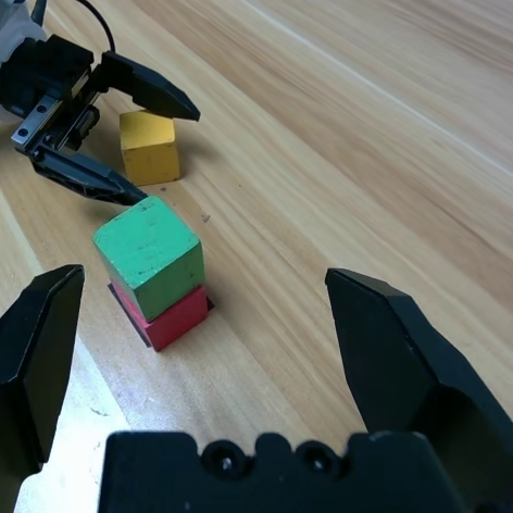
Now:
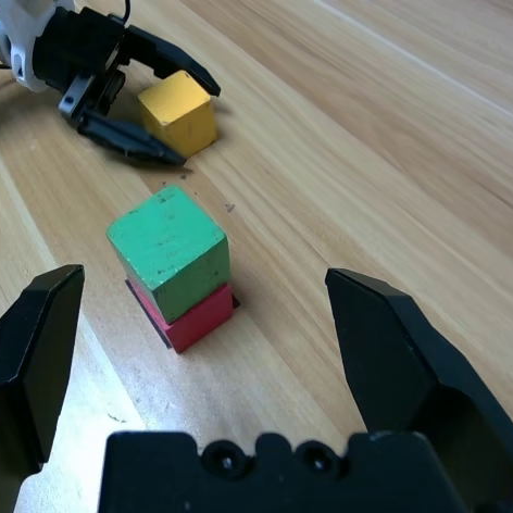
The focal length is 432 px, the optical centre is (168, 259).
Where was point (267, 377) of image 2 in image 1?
[239, 372]
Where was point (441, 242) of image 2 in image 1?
[395, 251]
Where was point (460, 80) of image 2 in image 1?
[413, 107]
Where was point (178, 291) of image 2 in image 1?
[157, 291]
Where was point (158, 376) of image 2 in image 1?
[138, 372]
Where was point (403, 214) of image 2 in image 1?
[362, 225]
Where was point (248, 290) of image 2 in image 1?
[221, 293]
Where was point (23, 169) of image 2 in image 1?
[10, 179]
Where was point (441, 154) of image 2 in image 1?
[396, 172]
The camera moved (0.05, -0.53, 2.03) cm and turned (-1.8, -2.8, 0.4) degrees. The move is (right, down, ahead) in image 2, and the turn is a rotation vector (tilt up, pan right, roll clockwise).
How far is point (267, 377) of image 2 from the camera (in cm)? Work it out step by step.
Match in image 1: (239, 372)
Lens distortion: small
Without the rotation = (239, 372) rotated by (1.8, 2.8, -0.4) degrees = (261, 358)
Shift in y = 358 - 377 = -19 px
Pixels from centre = 358 - 259 = 99 px
Depth = (focal length * move down - pixels from centre * move ahead) / shift = (432 * (-0.53) - 99 * 2.03) / (-19) = (-228.96 - 200.97) / (-19) = -429.93 / (-19) = 22.6 cm
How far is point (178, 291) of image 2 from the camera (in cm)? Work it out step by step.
Match in image 1: (157, 291)
Lens distortion: small
Without the rotation = (157, 291) rotated by (1.8, 2.8, -0.4) degrees = (178, 277)
Shift in y = 277 - 291 = -14 px
Pixels from centre = 277 - 259 = 18 px
Depth = (focal length * move down - pixels from centre * move ahead) / shift = (432 * (-0.53) - 18 * 2.03) / (-14) = (-228.96 - 36.54) / (-14) = -265.5 / (-14) = 19.0 cm
